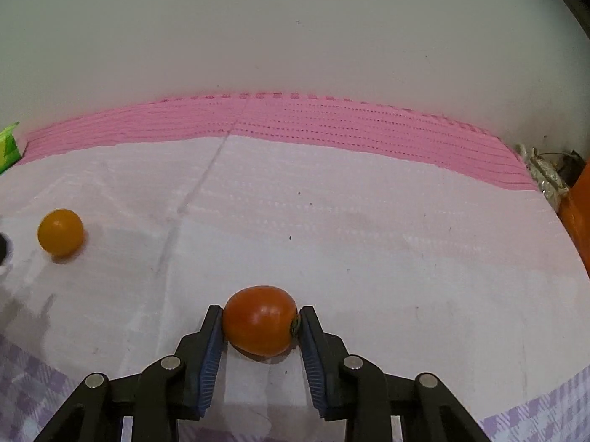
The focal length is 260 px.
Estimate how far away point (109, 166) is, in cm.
23.2
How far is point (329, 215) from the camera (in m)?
0.176
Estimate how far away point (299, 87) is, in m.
0.332
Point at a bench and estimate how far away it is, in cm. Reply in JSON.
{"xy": [346, 221], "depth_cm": 17.3}
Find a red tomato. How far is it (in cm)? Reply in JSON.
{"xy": [260, 325], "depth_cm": 10.3}
